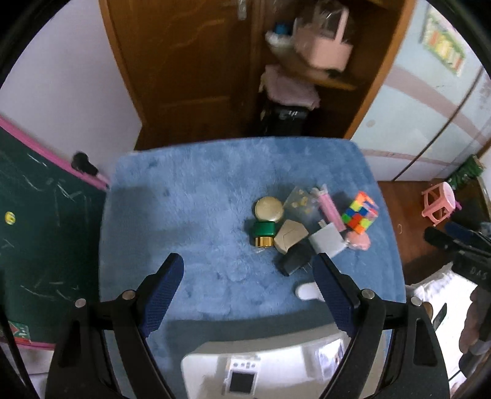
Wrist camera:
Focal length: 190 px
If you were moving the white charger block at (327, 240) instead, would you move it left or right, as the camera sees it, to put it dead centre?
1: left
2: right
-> 1
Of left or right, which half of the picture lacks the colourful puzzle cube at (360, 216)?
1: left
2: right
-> 1
